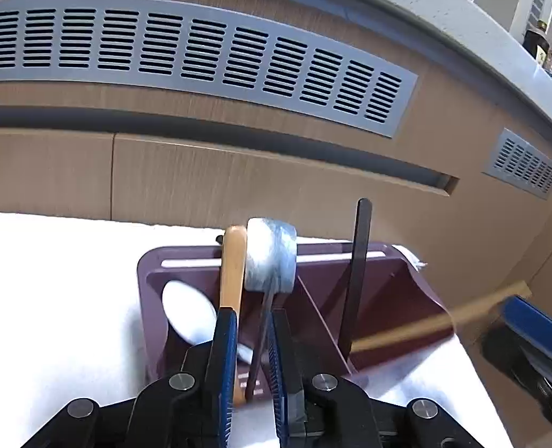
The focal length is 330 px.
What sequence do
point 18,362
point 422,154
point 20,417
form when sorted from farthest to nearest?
point 422,154 → point 18,362 → point 20,417

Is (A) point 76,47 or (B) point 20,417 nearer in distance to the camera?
(B) point 20,417

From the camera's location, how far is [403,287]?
23.2 cm

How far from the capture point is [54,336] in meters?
0.199

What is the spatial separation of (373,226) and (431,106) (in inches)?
6.91

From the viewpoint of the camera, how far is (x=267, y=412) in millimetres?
212

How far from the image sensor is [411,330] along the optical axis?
204mm

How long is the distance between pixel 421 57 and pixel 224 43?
207 mm

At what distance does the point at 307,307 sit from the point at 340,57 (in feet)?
0.758

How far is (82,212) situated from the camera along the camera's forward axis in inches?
12.25

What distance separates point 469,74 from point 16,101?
488mm

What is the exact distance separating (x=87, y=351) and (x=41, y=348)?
0.123 ft

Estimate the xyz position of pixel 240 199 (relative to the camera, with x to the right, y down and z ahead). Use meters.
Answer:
(-0.039, -0.027, 0.356)

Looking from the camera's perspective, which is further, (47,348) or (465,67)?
(465,67)

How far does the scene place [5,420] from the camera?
0.131 meters

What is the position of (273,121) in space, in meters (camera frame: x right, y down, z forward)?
(-0.001, -0.099, 0.309)

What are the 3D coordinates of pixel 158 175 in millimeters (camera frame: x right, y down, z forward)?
(-117, -49, 313)

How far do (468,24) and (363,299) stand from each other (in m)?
0.298

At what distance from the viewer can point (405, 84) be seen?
31.4cm

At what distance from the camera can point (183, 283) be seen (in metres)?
0.162

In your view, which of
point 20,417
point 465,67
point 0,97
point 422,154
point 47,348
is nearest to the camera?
point 20,417

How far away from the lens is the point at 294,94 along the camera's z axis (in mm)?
295

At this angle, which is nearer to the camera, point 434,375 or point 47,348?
point 47,348
